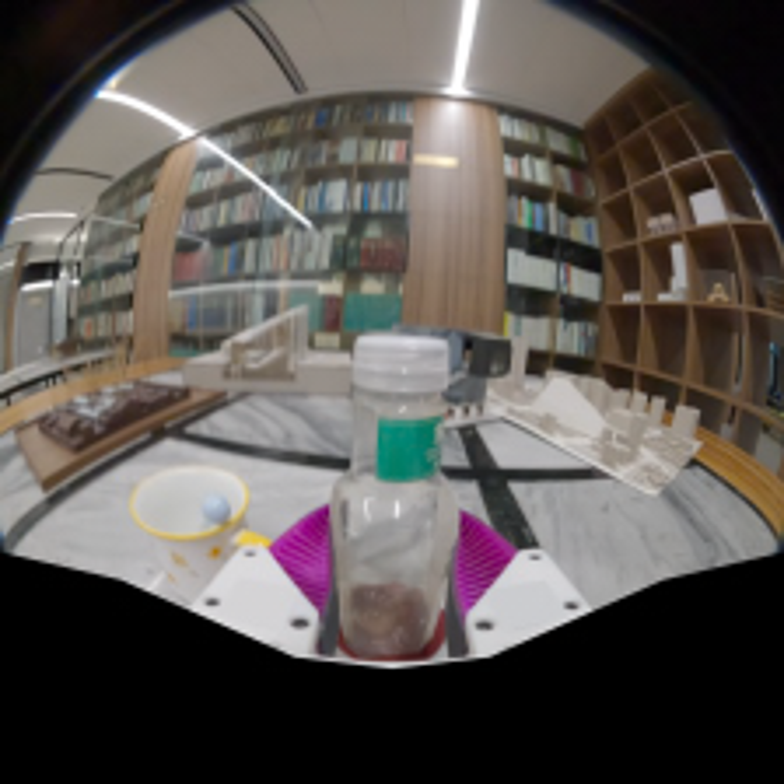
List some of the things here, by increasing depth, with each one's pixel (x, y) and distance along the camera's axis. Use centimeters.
1. light blue ball: [215, 509], 15.5 cm
2. white cup: [166, 505], 18.7 cm
3. white architectural model: [624, 435], 50.3 cm
4. white architectural model: [274, 355], 83.2 cm
5. wooden bookshelf: [551, 180], 186.7 cm
6. book: [348, 148], 193.7 cm
7. wooden bookshelf: [344, 162], 197.5 cm
8. book: [337, 260], 218.6 cm
9. book: [330, 306], 228.3 cm

